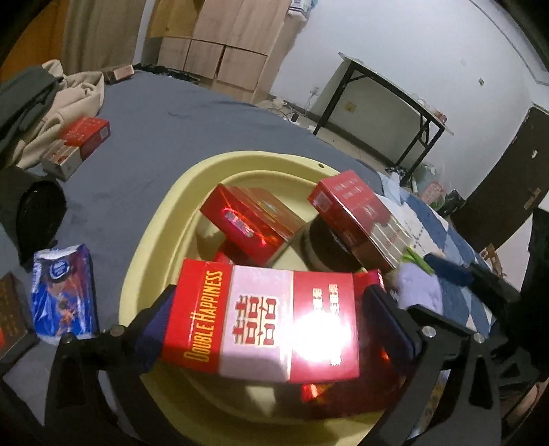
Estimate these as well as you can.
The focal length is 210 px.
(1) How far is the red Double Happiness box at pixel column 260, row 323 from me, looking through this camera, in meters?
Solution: 0.087 m
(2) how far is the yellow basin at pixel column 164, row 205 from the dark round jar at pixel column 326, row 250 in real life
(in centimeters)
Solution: 12.7 cm
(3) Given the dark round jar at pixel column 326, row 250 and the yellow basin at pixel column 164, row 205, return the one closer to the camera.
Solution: the yellow basin
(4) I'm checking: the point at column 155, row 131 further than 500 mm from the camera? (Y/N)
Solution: N
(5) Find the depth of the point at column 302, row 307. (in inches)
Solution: 3.7 in
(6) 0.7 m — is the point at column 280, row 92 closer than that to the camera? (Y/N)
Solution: N
